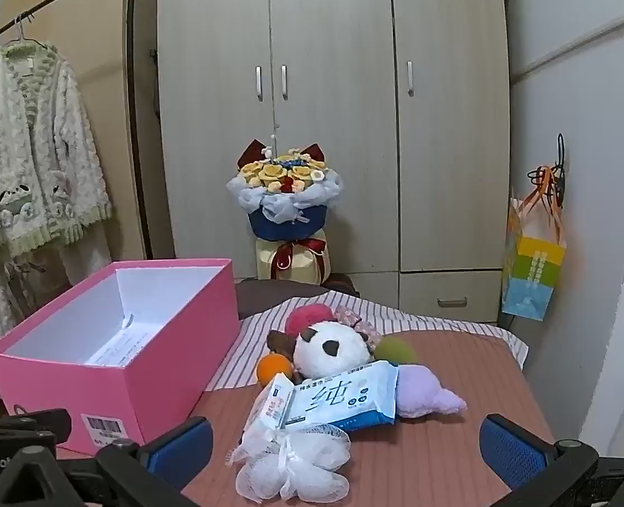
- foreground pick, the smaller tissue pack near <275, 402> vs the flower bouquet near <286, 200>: smaller tissue pack
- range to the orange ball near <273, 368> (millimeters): 435
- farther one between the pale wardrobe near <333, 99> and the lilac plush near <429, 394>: pale wardrobe
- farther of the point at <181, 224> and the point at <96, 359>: point at <181, 224>
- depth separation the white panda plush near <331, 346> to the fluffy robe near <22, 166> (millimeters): 556
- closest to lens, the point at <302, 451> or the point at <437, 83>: point at <302, 451>
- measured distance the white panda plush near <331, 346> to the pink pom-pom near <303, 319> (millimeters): 80
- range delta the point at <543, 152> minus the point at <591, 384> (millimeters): 307
